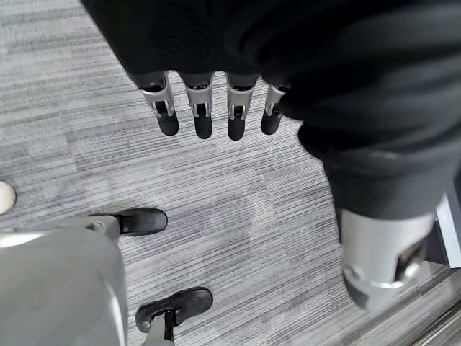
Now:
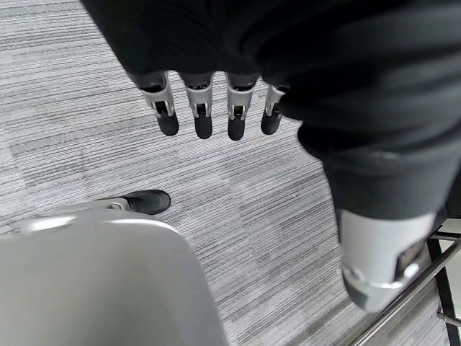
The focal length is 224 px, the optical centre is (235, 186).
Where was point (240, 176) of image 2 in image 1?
[276, 172]
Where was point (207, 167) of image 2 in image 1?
[243, 162]
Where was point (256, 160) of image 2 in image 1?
[294, 157]
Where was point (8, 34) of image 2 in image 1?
[68, 32]
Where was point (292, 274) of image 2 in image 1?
[327, 279]
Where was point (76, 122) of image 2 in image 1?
[125, 114]
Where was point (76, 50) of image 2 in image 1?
hidden
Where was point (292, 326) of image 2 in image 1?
[325, 335]
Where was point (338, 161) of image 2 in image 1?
on the gripper
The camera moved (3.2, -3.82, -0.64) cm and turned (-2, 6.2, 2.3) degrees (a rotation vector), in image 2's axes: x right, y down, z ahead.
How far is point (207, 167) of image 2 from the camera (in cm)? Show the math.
Match in image 1: (243, 162)
Lens distortion: small
Without the rotation = (243, 162) rotated by (2, -6.2, -2.3) degrees = (218, 154)
Parallax in y = 154 - 167 = -13 px
Pixels from centre = 154 - 186 = -32 px
Depth = (focal length * move down - pixels from centre * move ahead) / parallax = (224 * (-3.82) - (-32) * (-0.64)) / (-13) = (-855.68 - 20.48) / (-13) = -876.16 / (-13) = 67.4 cm
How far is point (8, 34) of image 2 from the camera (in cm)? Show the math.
Match in image 1: (68, 32)
Lens distortion: too large to triangulate
Estimated depth ~ 49.7 cm
